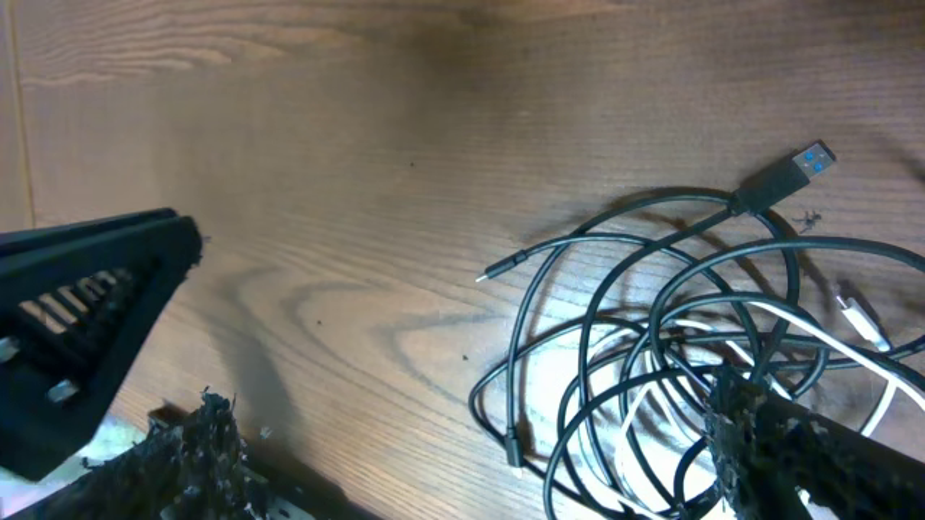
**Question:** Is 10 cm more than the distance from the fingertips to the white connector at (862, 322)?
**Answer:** No.

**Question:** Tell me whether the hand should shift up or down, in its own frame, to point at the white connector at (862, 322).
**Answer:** Down.

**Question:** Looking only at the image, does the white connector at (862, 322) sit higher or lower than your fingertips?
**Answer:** Higher.

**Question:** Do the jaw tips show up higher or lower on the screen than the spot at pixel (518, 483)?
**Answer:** Higher.

